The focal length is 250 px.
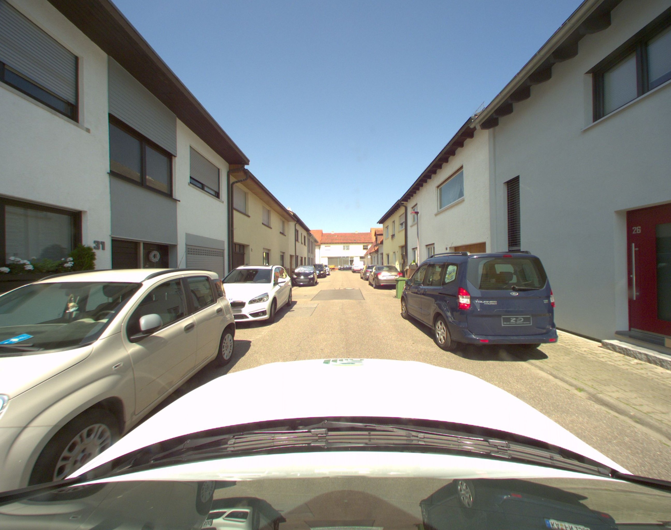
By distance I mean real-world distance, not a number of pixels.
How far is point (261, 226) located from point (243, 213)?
288 centimetres

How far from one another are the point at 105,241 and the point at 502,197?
1006 cm

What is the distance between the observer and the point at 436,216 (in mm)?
12580

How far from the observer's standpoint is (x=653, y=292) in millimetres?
4089

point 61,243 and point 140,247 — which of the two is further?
point 140,247

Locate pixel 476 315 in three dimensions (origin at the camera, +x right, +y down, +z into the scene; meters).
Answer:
(2.12, 0.79, 3.88)

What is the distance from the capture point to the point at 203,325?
126 inches

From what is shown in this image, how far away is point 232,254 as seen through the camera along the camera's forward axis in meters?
11.1

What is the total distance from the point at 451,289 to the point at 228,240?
9.40 m

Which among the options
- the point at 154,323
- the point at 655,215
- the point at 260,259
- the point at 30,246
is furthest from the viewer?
the point at 260,259

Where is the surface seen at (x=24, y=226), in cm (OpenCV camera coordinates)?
(-538, -63, 427)

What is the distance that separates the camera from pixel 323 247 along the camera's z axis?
59.5 metres

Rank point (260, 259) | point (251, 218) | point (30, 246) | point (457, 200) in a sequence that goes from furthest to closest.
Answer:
point (260, 259), point (251, 218), point (457, 200), point (30, 246)

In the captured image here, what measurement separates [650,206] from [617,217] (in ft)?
1.40

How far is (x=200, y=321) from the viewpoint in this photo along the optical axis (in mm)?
3214

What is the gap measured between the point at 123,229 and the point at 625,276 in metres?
9.94

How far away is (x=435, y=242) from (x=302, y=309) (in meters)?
7.96

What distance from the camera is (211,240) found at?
9.36 metres

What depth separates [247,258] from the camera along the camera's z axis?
44.0 ft

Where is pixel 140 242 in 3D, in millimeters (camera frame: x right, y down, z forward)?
(-4981, -513, 6275)

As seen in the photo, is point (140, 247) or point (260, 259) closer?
point (140, 247)

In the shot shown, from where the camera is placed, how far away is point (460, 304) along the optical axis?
4.08 m

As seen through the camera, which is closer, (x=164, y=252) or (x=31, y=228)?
(x=31, y=228)
